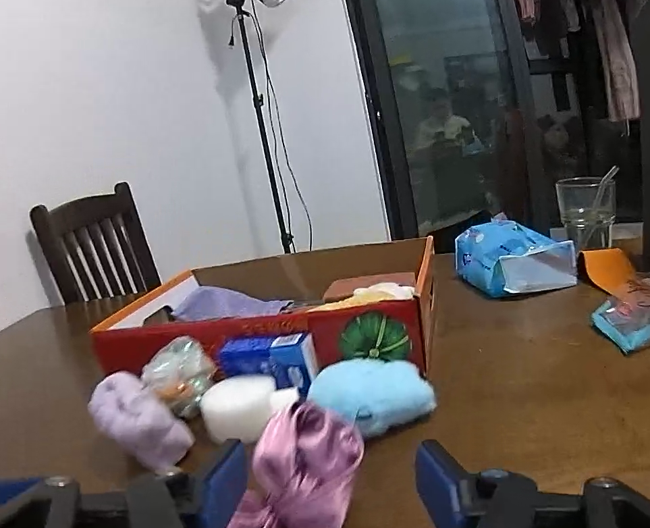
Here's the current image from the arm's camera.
How much distance lies between the blue packet at (270, 358) and pixel (198, 443), point to point (cm)? Return JSON.
Answer:
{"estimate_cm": 8.5}
What depth does the camera see pixel (214, 338) at (cm)? Return JSON.
Answer:
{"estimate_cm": 41.3}
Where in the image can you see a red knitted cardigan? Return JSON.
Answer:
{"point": null}
Report the depth value at pixel (445, 169). (Unit: cm) Return JSON.
Answer:
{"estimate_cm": 207.1}
Point to a blue tissue pack, then give the depth in cm. Return JSON.
Answer:
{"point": [512, 257], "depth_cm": 51.0}
